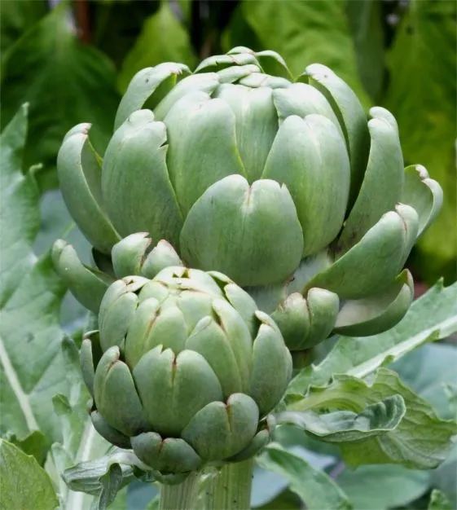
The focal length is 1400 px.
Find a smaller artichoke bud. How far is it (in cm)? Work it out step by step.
Location: (183, 369)
Edges: (103, 297), (265, 442)
Apparent span = sqrt((265 - 103)**2 + (442 - 297)**2) = 217 px
True span ~ 6.5 cm
Distance = focal length * true span / apparent span = 1400 * 6.5 / 217 = 41.9 cm
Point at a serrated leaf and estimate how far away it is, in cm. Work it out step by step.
Location: (395, 443)
Edges: (310, 388), (449, 450)
Apparent span = sqrt((449 - 310)**2 + (450 - 388)**2) = 152 px
True span ~ 5.5 cm
Distance = focal length * true span / apparent span = 1400 * 5.5 / 152 = 50.7 cm
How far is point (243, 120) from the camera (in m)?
0.464
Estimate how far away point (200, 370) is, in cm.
40.8
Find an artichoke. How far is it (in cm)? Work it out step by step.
Location: (260, 187)
Edges: (77, 125), (410, 246)
Apparent span = sqrt((410 - 77)**2 + (246 - 125)**2) = 354 px
True span ~ 11.7 cm
Distance = focal length * true span / apparent span = 1400 * 11.7 / 354 = 46.3 cm
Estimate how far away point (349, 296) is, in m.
0.472
